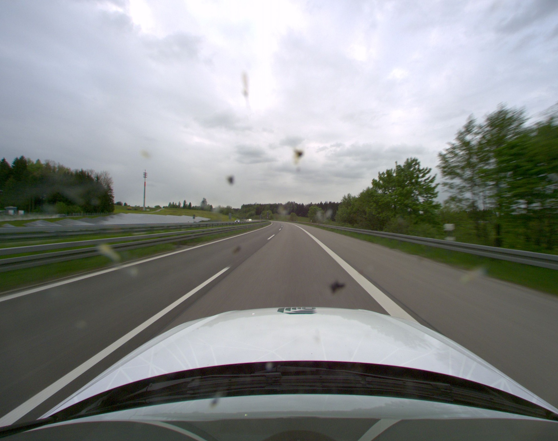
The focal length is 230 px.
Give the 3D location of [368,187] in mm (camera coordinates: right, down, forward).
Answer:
(16058, -5886, 41139)

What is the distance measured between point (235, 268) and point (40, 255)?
16.9 ft

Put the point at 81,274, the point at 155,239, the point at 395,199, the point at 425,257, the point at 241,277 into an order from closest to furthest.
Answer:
the point at 241,277, the point at 81,274, the point at 425,257, the point at 155,239, the point at 395,199

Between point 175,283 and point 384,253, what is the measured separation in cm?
820

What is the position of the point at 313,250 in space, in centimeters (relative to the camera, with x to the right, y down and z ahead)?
(180, 148, 1185)

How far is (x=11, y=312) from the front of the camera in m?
4.39

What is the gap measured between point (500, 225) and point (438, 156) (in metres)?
6.59

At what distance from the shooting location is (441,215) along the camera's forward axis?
2712 centimetres

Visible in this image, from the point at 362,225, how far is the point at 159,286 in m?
39.2

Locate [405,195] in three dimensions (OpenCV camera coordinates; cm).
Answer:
(1564, -300, 2798)

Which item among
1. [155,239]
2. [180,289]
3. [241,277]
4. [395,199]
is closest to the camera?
[180,289]

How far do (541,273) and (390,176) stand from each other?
2991 cm

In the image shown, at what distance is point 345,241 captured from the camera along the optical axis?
1598 cm

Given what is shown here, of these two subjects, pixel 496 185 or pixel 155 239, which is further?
pixel 496 185

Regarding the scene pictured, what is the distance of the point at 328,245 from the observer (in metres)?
13.7

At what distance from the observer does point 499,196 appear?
13497 millimetres

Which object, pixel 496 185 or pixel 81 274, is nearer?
pixel 81 274

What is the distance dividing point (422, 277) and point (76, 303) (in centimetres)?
760

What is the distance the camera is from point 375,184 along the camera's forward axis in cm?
3270

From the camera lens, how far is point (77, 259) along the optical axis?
7784 mm

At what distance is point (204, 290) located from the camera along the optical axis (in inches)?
212

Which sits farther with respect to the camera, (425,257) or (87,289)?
(425,257)

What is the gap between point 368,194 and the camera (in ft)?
112
